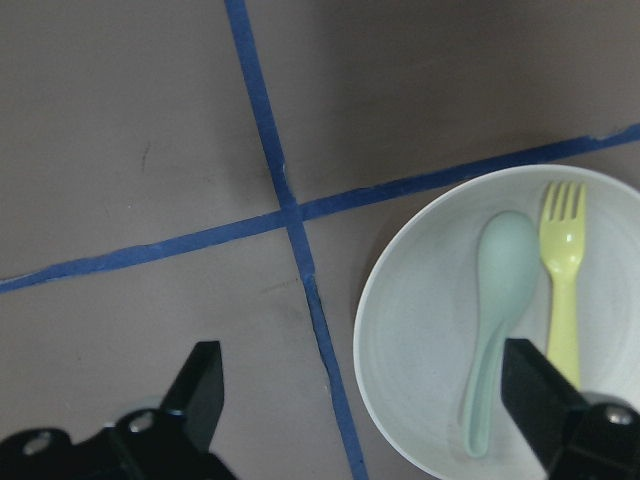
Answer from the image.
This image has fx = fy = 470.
Moving straight along its axis, the tool tip reaches the level of the spoon after 4.7 inches.
Relative to where the jaws point in the wrist view, the spoon is 0.4 inches up.
Depth aside, aligning with the fork needs a move of 4.6 inches to the right and 1.2 inches up.
The lateral offset of the spoon from the gripper fingertips is 3.6 inches to the right.
The camera is separated from the fork by 10.2 inches.
